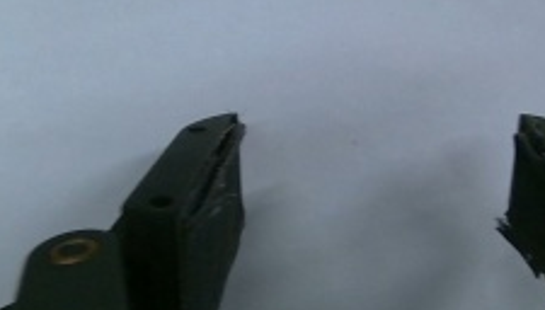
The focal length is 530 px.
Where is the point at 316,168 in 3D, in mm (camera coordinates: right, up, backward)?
(11, -3, -124)

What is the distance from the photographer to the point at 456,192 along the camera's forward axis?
123 mm

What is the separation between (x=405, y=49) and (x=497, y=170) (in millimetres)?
41

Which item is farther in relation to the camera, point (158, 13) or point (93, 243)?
point (158, 13)

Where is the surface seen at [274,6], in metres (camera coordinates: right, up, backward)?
(0.001, 0.041, -0.145)

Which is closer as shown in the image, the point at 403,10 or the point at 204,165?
the point at 204,165

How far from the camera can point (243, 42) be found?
0.139 meters

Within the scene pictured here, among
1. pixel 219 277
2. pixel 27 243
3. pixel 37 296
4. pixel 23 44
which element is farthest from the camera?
pixel 23 44

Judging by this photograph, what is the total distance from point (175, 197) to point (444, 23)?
0.349ft

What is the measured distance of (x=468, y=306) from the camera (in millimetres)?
112

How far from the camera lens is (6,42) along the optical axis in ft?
0.443

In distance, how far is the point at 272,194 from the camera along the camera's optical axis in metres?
0.121

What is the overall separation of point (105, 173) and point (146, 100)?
0.020 meters

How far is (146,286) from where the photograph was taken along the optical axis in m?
0.070

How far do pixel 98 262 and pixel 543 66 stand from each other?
5.10 inches

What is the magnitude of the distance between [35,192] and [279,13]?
75 millimetres

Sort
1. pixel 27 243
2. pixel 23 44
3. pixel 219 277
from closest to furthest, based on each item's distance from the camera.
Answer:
pixel 219 277
pixel 27 243
pixel 23 44

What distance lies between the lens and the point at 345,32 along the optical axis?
0.143 metres

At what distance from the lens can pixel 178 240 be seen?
0.224 feet

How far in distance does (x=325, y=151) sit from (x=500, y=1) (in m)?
0.077

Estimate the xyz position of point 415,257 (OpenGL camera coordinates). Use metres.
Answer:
(0.032, -0.023, -0.116)

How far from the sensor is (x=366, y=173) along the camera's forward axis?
0.124 metres

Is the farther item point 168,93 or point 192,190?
point 168,93
